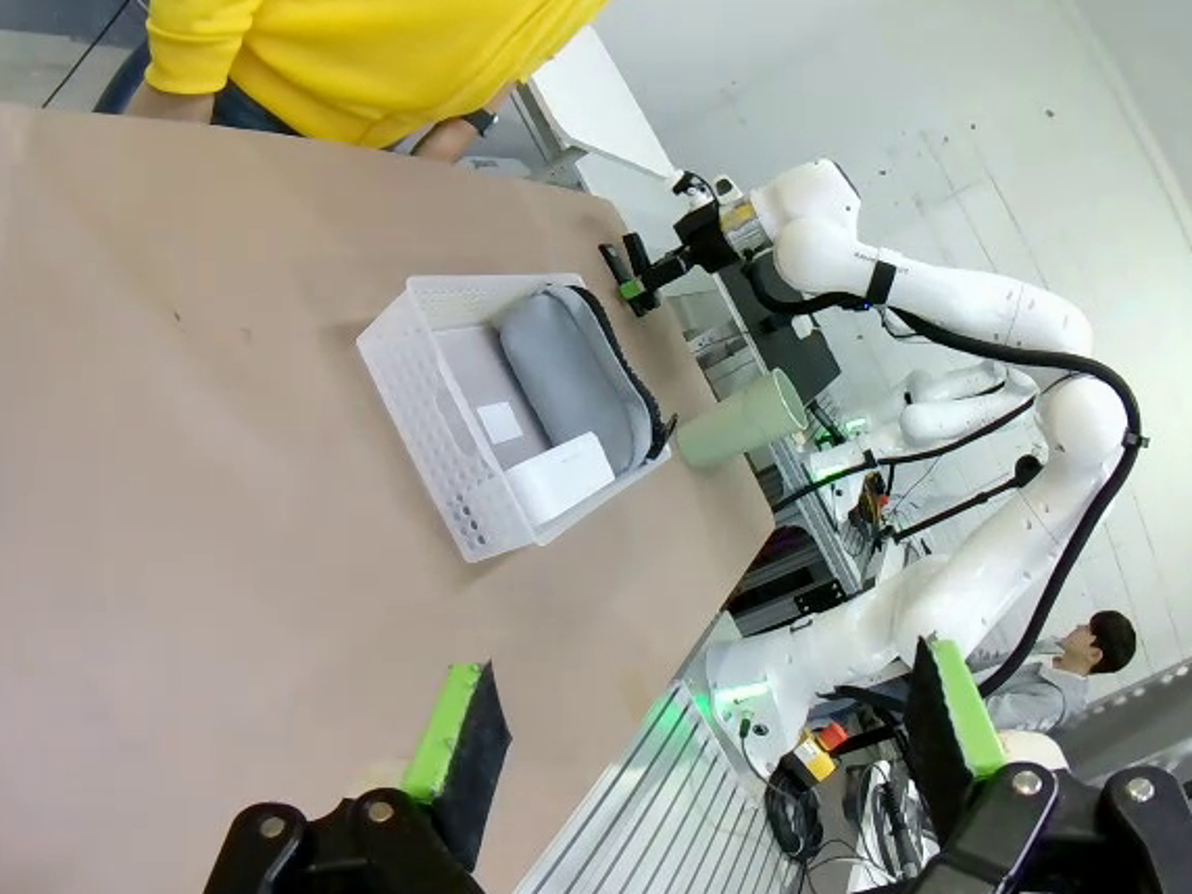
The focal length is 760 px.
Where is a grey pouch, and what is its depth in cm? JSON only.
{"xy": [580, 386], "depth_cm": 70.1}
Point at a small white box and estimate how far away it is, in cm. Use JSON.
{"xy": [572, 472], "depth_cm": 59.5}
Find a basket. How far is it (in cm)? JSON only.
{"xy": [432, 355], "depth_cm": 51.0}
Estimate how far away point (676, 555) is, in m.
0.849
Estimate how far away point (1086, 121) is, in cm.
235.0
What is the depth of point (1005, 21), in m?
2.368
